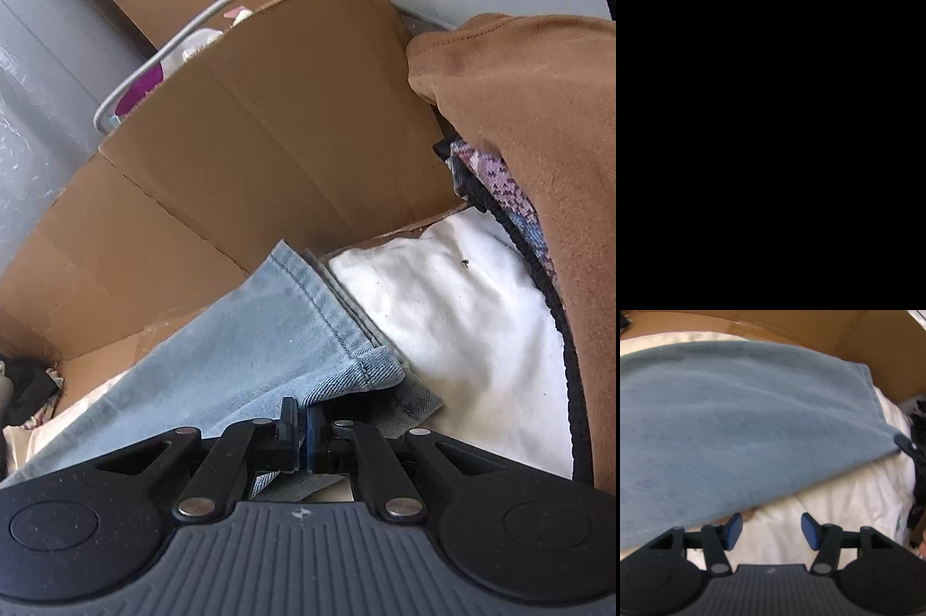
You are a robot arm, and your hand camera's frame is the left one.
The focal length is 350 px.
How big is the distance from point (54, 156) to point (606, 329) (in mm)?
528

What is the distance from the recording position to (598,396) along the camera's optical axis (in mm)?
70

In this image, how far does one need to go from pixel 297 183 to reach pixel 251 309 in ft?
0.37

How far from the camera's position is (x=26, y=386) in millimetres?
554

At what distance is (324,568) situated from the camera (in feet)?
0.14

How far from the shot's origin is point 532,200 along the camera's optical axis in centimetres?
8.9

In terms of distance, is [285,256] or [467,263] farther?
[285,256]

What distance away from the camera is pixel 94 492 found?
0.05 m

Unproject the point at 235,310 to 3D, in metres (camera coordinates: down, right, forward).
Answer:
(0.002, -0.064, 0.308)

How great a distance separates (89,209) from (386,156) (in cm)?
29.3

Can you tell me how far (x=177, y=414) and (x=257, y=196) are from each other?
0.666ft

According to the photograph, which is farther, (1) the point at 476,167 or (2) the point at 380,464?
(1) the point at 476,167

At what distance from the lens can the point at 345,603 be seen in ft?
0.12

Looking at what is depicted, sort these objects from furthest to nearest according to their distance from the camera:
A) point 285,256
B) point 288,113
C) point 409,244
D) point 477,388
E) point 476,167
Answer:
point 285,256
point 409,244
point 288,113
point 477,388
point 476,167

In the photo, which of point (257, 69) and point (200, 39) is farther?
point (200, 39)

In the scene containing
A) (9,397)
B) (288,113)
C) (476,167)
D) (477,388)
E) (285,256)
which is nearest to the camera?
(476,167)

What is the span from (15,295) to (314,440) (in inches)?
24.76

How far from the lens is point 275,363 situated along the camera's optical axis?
26.7cm

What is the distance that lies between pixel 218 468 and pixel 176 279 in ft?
1.14

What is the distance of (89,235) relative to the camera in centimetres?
34.1

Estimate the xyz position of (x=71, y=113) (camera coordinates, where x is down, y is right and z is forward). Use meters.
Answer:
(-0.264, -0.313, 0.341)

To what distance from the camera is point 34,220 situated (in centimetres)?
37.8

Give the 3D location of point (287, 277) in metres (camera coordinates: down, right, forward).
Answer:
(-0.025, -0.017, 0.293)
